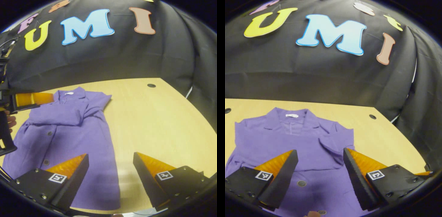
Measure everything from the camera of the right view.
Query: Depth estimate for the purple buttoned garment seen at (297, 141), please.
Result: The estimated depth of the purple buttoned garment seen at (297, 141) from the camera is 11.5 in.
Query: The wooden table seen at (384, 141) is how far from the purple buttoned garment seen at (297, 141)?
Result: distance from the purple buttoned garment seen at (297, 141) to the wooden table seen at (384, 141) is roughly 15.4 in
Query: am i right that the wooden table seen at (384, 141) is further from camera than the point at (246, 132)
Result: Yes
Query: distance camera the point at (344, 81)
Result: The range from the camera to the point at (344, 81) is 22.5 in.
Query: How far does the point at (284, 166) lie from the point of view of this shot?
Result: The z-distance from the camera to the point at (284, 166) is 3.2 in.
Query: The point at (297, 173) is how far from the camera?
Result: The camera is separated from the point at (297, 173) by 7.2 in.
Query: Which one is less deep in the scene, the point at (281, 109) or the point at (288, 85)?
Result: From the camera's viewpoint, the closer of the point at (281, 109) and the point at (288, 85) is the point at (281, 109).
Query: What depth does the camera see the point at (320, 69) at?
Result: Measured from the camera, the point at (320, 69) is 19.4 in away.
